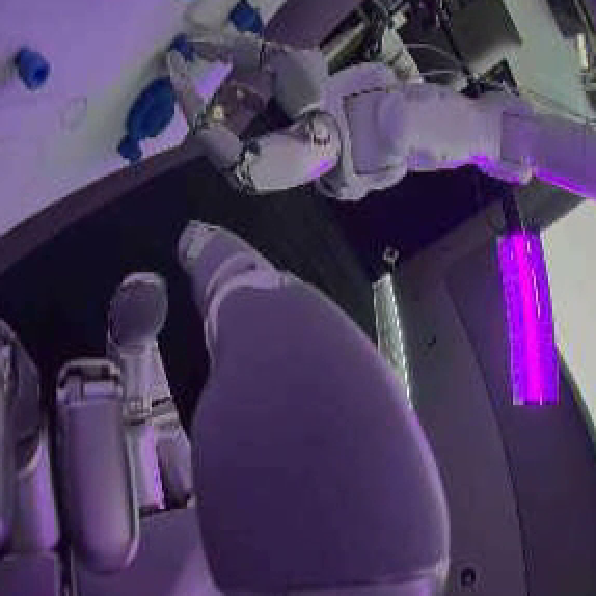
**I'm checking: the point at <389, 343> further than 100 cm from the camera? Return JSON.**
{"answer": true}

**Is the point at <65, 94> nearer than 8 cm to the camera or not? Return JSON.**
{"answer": false}

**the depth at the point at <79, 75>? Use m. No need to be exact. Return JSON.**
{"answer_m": 0.12}

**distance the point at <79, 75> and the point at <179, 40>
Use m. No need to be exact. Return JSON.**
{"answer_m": 0.10}

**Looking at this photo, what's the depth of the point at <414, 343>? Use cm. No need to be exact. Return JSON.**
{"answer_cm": 269}

